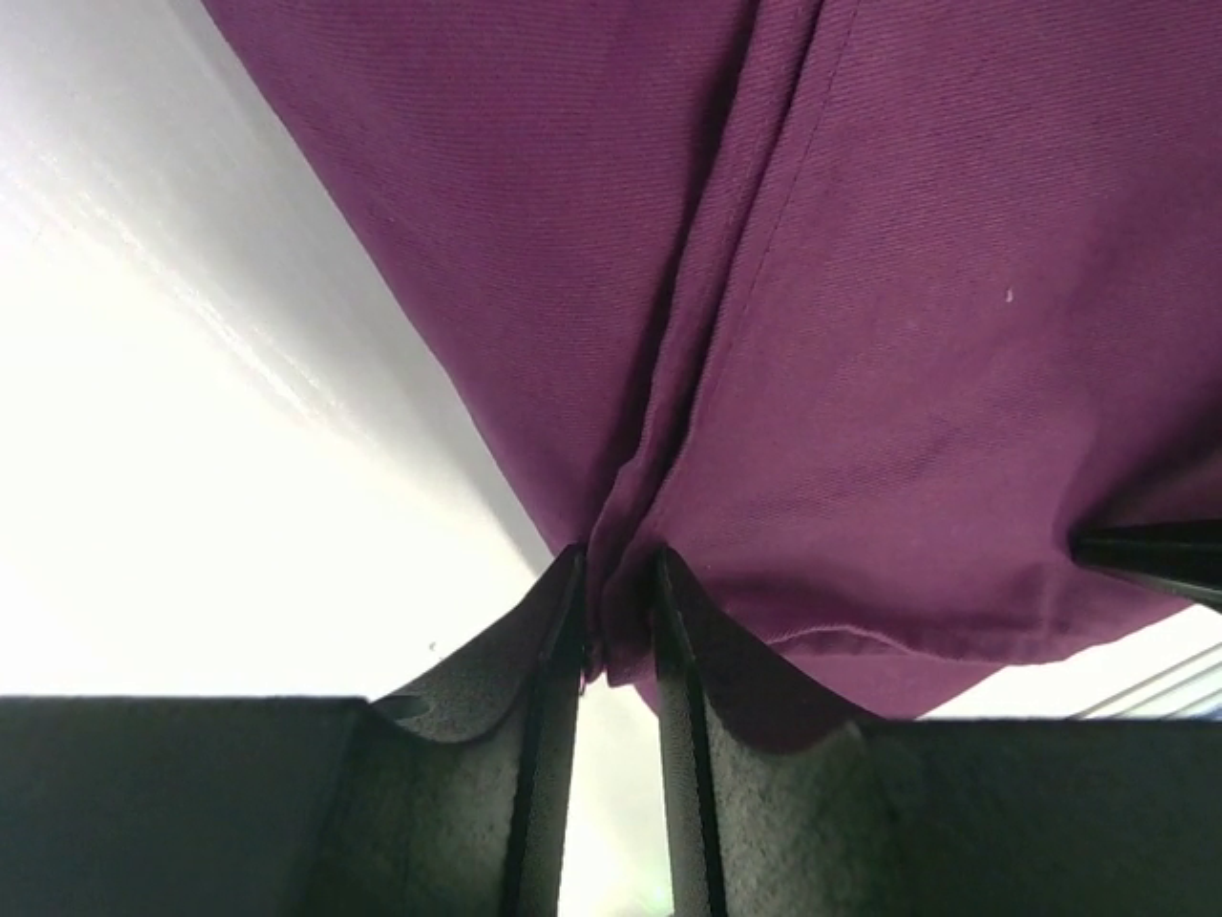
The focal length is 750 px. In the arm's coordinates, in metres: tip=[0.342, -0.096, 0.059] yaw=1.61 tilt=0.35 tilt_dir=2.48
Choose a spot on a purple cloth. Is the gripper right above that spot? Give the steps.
Purple cloth: pixel (821, 297)
Spot straight below the gripper: (613, 553)
Offset right in the picture ≈ 0.039 m
Offset up in the picture ≈ 0.051 m
Picture right, in the arm's axes = (cos(yaw), sin(yaw)) = (cos(1.61), sin(1.61)) = (-0.039, 0.999)
Picture up, in the arm's axes = (-sin(yaw), cos(yaw)) = (-0.999, -0.039)
Move = offset right × picture right + offset up × picture up = 0.039 × (-0.039, 0.999) + 0.051 × (-0.999, -0.039) = (-0.052, 0.037) m
New position = tip + move = (0.342, -0.096) + (-0.052, 0.037) = (0.290, -0.059) m
Distance to move = √((-0.052)² + 0.037²) = 0.064 m
Lined up (within 0.02 m)? 0.064 ≥ 0.02, so no
